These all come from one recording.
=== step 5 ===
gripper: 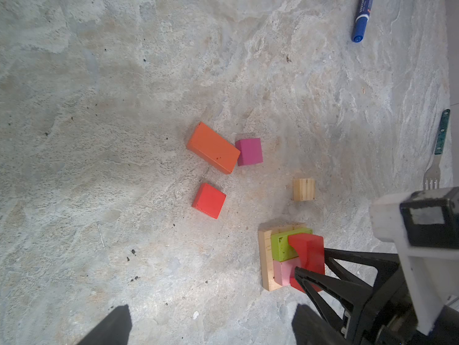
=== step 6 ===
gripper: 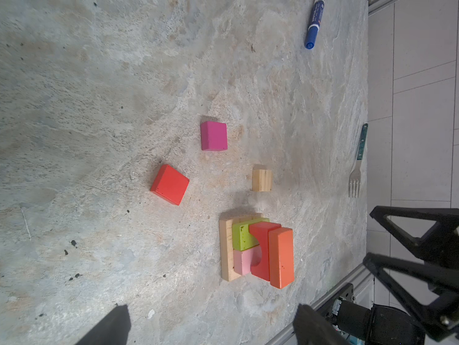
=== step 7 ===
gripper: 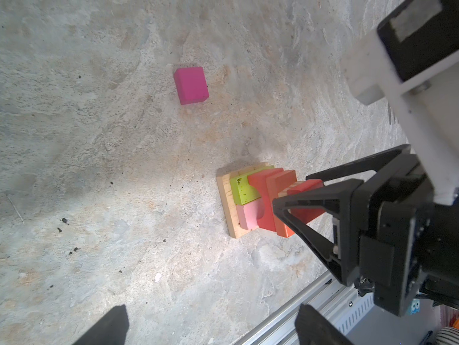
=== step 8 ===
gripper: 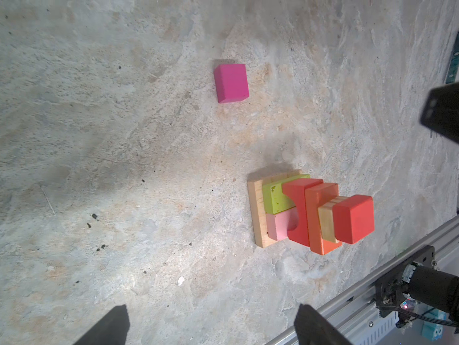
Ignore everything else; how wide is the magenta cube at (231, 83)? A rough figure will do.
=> ~3 centimeters.
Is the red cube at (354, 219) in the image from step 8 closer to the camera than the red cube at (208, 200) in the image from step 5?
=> Yep.
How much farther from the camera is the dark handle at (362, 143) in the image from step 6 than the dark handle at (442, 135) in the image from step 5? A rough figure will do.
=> 10 centimeters.
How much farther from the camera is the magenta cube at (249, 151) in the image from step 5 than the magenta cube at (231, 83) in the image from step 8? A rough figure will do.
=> 6 centimeters.
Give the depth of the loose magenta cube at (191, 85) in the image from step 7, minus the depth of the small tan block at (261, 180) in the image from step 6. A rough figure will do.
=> -8 centimeters.
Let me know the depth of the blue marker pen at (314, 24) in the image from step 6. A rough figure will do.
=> ~38 centimeters.
